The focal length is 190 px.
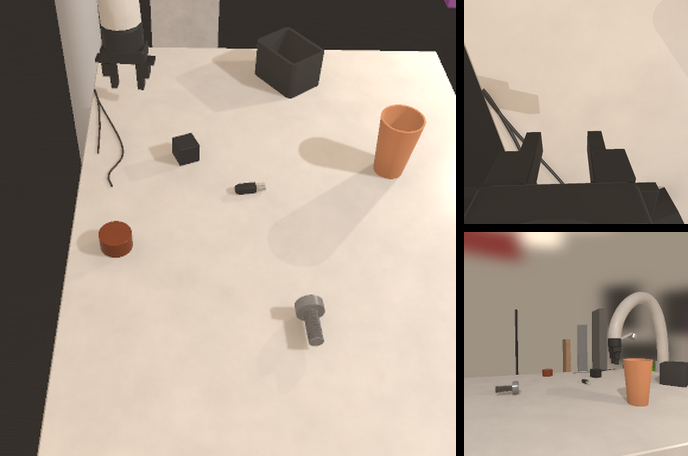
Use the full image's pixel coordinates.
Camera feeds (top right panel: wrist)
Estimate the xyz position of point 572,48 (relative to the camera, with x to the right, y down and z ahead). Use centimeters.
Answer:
(-0.3, -5.1, 15.0)

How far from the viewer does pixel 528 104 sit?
0.17 meters

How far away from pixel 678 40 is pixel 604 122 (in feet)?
0.31

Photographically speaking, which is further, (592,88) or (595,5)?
(592,88)

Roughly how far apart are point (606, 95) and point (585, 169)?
91 millimetres

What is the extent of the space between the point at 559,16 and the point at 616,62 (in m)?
0.06

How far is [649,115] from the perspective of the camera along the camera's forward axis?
0.599ft

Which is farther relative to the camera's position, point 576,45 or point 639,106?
point 639,106

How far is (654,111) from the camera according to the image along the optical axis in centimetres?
18.1

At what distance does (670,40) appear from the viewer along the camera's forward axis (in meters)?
0.15

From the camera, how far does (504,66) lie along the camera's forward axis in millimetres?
154

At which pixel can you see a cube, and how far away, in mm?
[665, 210], 210 mm

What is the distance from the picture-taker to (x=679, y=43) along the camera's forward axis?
0.15 m

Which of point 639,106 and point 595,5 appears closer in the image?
point 595,5

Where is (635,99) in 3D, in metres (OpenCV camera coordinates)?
(0.055, -0.011, 0.174)

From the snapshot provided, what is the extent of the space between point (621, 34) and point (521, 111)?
0.11m

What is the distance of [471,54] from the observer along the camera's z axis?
149 millimetres

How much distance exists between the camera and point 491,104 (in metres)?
0.17
